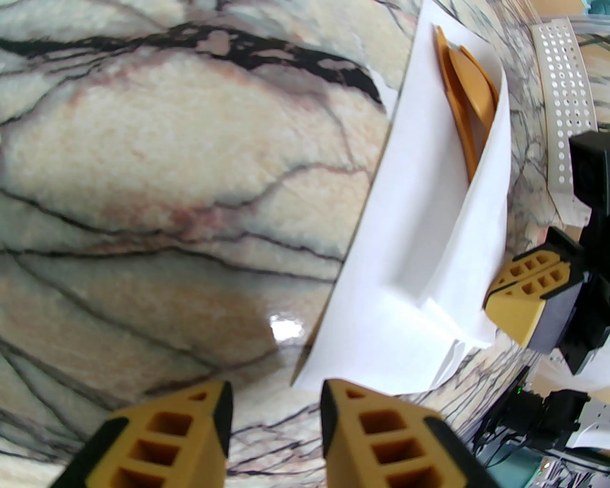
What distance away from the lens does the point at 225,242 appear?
0.086 meters

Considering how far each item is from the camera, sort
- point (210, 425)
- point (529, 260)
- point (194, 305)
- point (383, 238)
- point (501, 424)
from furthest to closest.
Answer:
point (501, 424)
point (529, 260)
point (383, 238)
point (194, 305)
point (210, 425)

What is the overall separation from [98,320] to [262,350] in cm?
5.1

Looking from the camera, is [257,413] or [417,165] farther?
[417,165]

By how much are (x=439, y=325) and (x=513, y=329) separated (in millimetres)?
55

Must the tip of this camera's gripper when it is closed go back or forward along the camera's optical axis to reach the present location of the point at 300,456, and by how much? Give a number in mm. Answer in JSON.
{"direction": "forward", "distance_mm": 22}

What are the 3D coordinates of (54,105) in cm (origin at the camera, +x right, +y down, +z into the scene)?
(-5.5, -3.2, 5.8)

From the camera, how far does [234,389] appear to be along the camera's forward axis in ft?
0.305

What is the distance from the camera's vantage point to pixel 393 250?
120 mm

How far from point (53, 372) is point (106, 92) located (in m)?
0.076

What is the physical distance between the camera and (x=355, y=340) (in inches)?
4.59

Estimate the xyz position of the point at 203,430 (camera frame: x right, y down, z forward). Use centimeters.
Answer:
(-1.7, 4.4, 6.0)

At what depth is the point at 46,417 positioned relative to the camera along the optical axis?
0.204 feet

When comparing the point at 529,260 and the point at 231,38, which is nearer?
the point at 231,38

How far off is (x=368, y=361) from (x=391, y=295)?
0.030 meters

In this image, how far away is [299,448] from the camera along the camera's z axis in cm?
11.2

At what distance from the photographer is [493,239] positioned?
0.494ft

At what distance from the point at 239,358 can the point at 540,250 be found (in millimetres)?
200

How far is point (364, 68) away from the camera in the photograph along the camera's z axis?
102 mm

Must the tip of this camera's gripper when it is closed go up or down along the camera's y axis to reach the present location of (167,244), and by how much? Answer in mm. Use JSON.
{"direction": "up", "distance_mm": 43}

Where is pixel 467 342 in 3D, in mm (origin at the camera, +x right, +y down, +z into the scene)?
(111, 63, 152)

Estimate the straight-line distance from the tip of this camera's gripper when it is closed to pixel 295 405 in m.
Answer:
0.026

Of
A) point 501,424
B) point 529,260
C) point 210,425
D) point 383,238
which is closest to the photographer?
point 210,425

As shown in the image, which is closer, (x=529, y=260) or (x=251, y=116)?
(x=251, y=116)

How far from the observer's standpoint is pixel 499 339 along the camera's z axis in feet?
0.724

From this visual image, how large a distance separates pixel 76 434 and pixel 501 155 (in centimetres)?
21.4

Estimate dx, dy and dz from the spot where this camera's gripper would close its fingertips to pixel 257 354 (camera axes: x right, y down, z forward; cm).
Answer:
(-0.1, -0.8, 0.4)
